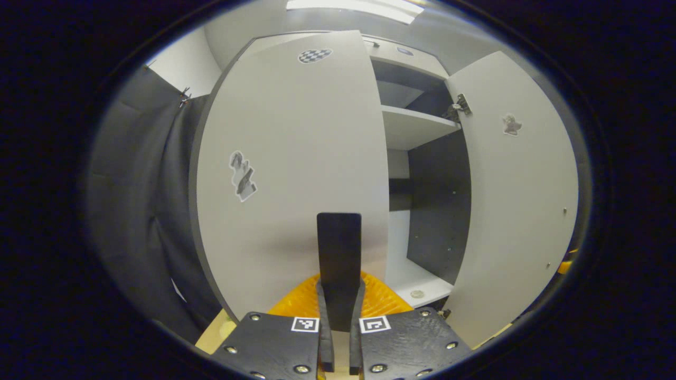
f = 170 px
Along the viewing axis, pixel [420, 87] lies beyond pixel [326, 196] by 18 cm.
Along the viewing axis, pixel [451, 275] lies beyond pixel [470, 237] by 5 cm.
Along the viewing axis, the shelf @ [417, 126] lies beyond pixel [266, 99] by 16 cm.
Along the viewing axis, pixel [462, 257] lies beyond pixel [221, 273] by 13 cm.
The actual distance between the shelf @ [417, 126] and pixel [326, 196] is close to 31 cm.
